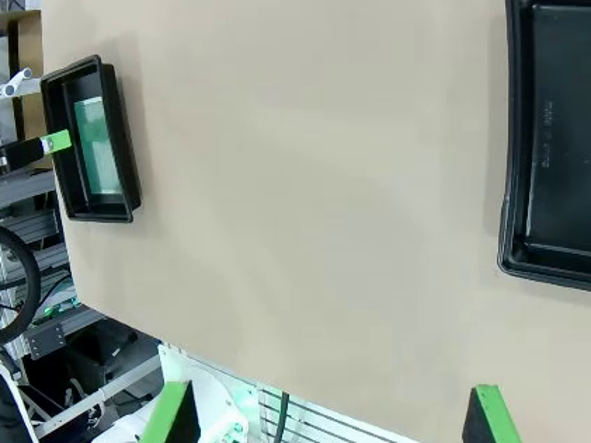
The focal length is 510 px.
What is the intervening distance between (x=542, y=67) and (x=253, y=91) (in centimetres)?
24.5

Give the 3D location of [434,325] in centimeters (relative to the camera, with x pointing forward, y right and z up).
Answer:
(38.7, 11.2, -8.4)

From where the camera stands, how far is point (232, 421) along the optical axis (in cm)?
77.3

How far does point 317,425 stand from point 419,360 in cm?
35.6

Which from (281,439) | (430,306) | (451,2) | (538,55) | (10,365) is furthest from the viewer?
(10,365)

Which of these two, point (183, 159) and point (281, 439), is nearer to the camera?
point (183, 159)

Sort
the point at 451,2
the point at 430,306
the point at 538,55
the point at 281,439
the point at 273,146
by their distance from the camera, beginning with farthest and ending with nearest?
the point at 281,439, the point at 273,146, the point at 430,306, the point at 451,2, the point at 538,55

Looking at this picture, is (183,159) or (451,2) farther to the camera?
(183,159)

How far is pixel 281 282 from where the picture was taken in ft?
1.553

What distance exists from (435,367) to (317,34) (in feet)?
0.952

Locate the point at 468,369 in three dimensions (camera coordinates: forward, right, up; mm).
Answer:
(378, 140, -119)

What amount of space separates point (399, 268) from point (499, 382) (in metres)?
0.124

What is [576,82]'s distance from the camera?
277 mm

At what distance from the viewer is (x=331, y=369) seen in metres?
0.464

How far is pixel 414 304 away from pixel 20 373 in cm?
174.2

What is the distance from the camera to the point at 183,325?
0.589 meters

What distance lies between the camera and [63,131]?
58.5 cm

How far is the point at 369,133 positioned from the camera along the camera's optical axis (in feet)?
1.242

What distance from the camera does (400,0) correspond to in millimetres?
334

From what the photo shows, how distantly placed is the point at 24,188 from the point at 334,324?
1.491 metres

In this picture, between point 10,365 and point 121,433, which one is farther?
point 10,365

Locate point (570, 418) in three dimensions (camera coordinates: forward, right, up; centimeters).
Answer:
(33.0, 21.5, -15.3)

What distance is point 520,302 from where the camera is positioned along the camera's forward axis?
338 mm
